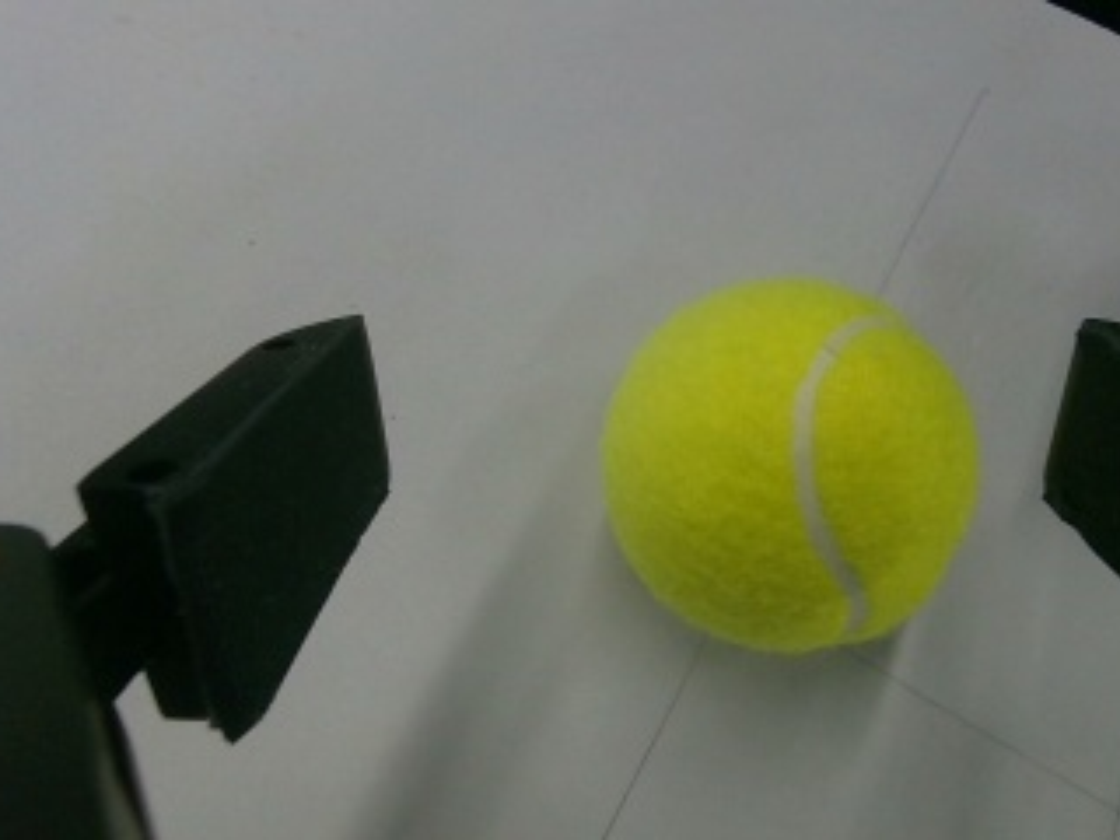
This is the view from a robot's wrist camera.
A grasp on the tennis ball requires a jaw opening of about 6.0 cm.
